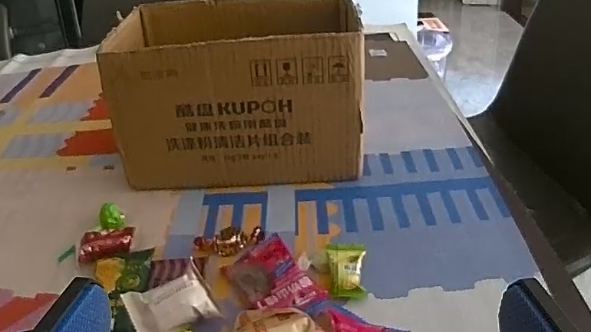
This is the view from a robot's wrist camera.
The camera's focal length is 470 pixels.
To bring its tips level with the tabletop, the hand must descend 17.2 cm.
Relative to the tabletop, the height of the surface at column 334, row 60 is 13.0 cm.
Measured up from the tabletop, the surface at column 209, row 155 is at 4.1 cm.
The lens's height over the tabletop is 27.0 cm.
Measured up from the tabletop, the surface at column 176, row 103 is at 9.8 cm.
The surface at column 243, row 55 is 13.8 cm above the tabletop.
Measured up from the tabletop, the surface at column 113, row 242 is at 1.6 cm.
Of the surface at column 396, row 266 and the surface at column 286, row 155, the surface at column 286, row 155 is higher.
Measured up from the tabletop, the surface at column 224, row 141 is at 5.6 cm.
